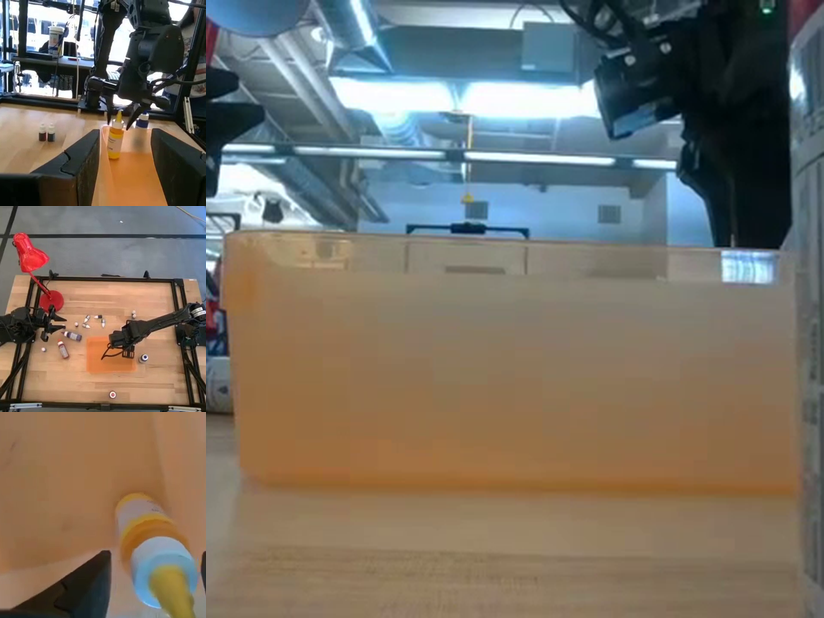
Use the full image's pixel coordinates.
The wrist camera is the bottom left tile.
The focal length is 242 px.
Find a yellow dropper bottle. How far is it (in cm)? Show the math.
Location: (153, 554)
Edge pixels: (130, 575), (188, 550)
Span in pixels = sqrt((188 - 130)^2 + (575 - 550)^2) = 63 px
Actual span: about 2.6 cm
Depth = focal length * actual span / span in pixels = 242 * 2.6 / 63 = 10.0 cm
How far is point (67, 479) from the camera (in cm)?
17.0
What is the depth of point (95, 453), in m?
0.167
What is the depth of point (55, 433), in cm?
16.0
